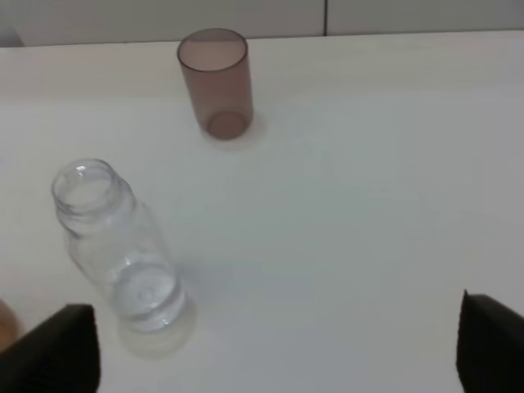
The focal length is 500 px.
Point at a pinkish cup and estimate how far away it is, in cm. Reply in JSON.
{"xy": [214, 82], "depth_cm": 49.6}
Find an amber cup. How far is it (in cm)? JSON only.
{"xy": [4, 323], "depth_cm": 41.3}
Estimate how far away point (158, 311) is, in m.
0.411
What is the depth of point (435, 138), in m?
0.549
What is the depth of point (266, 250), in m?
0.463
